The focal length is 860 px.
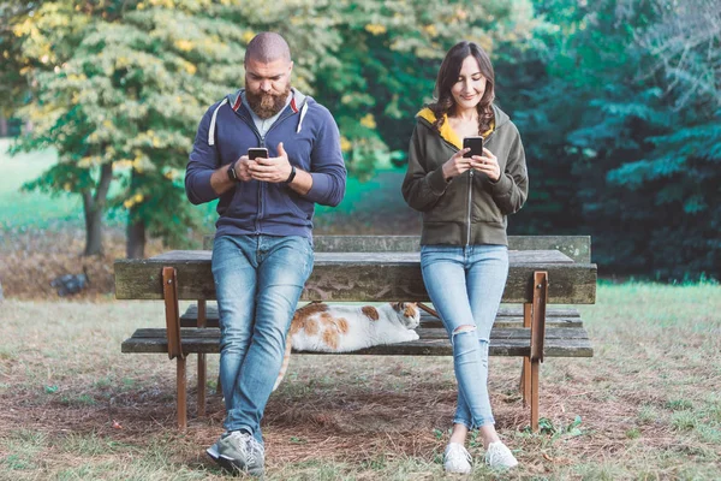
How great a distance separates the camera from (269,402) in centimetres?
510

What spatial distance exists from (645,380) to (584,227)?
15695 millimetres

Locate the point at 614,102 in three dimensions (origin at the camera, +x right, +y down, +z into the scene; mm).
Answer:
(5181, -2805, 17609)

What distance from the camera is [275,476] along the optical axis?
12.2 ft

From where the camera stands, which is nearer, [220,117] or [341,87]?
[220,117]

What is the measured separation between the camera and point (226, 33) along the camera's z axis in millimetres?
14273

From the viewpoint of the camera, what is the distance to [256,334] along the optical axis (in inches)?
155

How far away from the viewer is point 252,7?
14.8 meters

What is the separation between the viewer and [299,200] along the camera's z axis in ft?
13.9

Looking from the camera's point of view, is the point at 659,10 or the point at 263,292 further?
the point at 659,10

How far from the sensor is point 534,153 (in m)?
20.5

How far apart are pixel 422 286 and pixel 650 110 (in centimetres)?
1412

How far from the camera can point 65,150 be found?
564 inches

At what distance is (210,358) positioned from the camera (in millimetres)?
6855

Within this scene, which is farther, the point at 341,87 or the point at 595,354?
the point at 341,87

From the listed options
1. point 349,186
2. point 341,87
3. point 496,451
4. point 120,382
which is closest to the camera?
point 496,451

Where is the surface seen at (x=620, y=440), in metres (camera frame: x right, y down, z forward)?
(1.26, 0.97, 4.20)

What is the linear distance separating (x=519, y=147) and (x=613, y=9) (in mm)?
14802

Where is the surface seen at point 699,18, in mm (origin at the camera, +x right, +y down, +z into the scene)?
(5364, -3503, 13648)

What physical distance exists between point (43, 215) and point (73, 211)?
1.20 m

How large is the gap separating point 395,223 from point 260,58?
73.9 feet

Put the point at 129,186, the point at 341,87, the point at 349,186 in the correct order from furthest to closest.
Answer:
the point at 349,186
the point at 341,87
the point at 129,186

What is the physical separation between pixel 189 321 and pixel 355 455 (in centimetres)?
152
